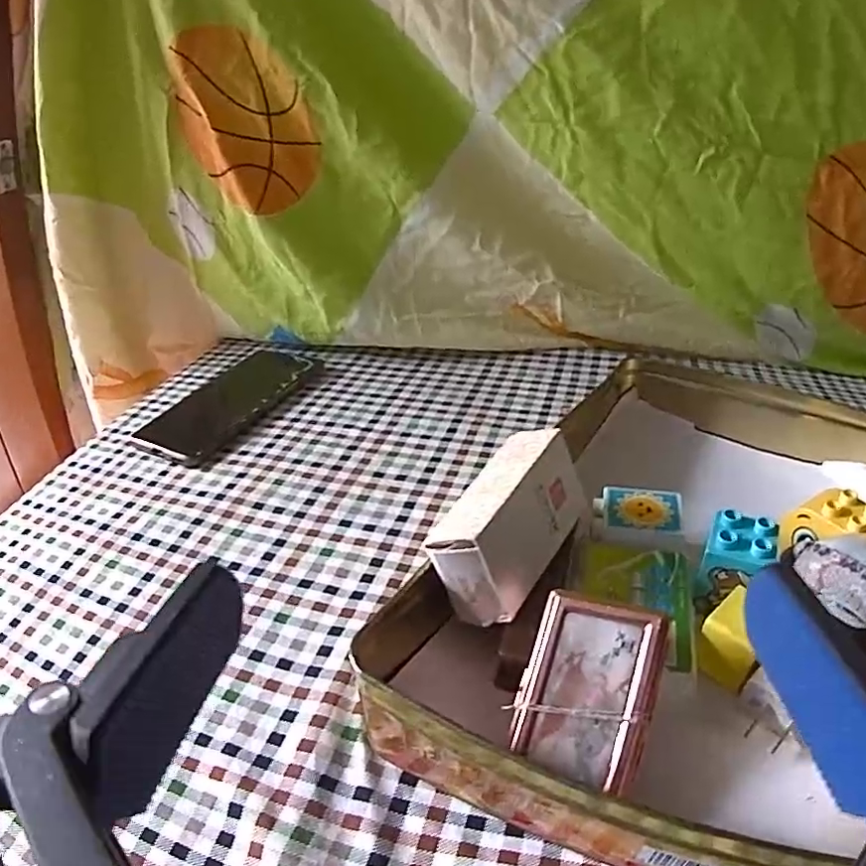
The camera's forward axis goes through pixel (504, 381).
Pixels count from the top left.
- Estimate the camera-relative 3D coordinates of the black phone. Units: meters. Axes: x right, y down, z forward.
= (-0.205, 0.024, 0.381)
